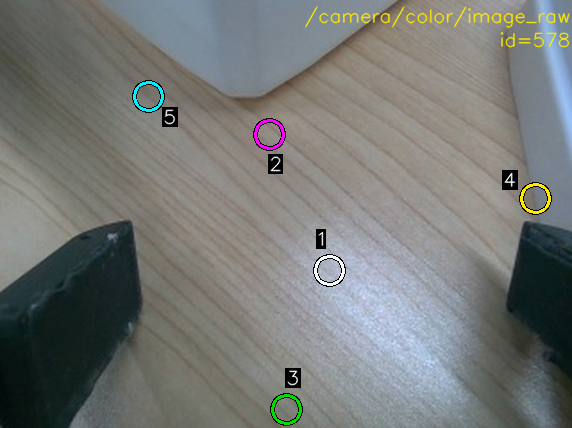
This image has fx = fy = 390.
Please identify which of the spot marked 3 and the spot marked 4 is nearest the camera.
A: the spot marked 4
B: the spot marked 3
B
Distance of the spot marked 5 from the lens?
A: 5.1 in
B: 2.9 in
A
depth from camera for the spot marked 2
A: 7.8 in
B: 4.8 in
B
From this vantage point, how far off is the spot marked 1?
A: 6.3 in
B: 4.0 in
B
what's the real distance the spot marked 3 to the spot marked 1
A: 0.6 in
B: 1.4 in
B
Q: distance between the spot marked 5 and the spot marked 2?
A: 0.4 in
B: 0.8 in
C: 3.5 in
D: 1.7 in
D
